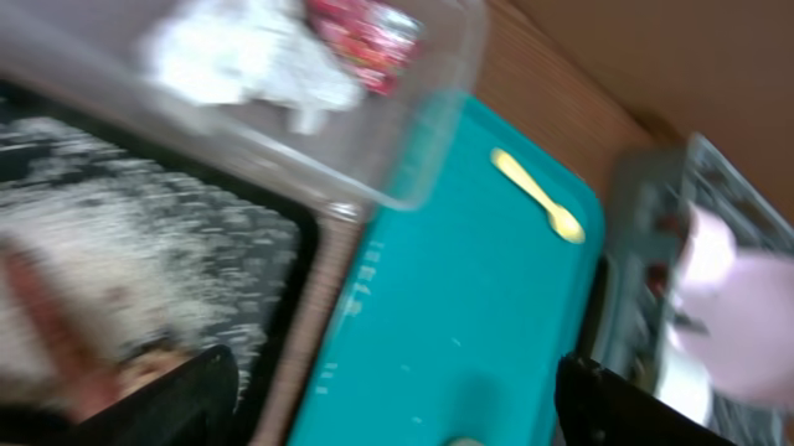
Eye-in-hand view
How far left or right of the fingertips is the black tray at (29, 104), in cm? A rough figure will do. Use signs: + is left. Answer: 23
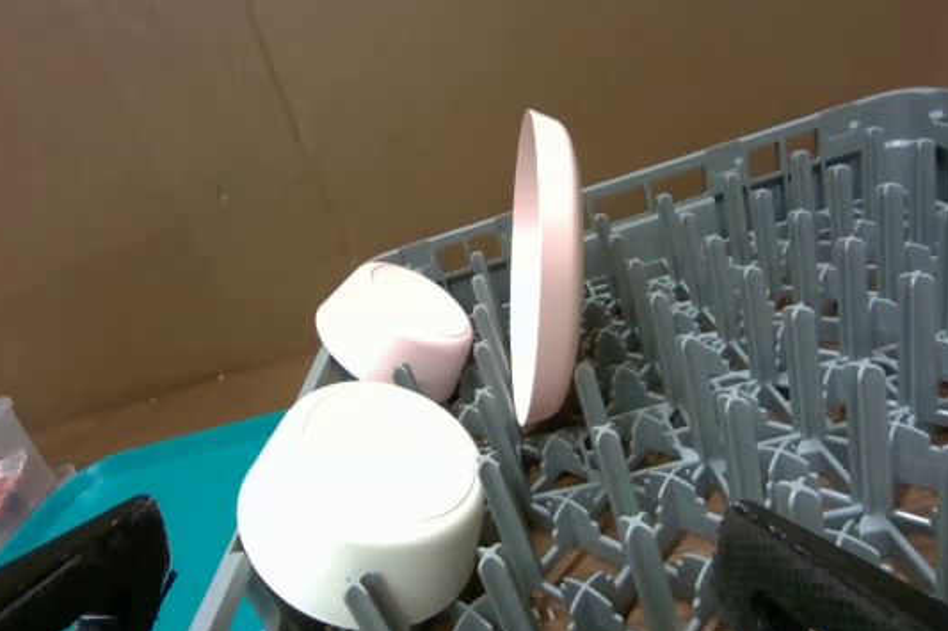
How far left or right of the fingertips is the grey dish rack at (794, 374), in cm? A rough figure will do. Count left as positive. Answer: -18
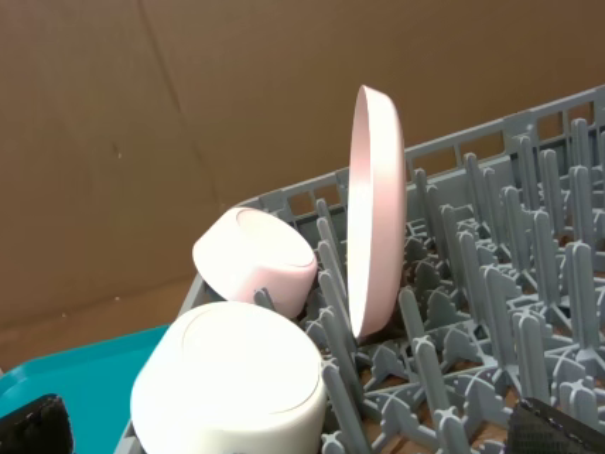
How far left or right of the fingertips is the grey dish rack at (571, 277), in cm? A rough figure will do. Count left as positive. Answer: -18
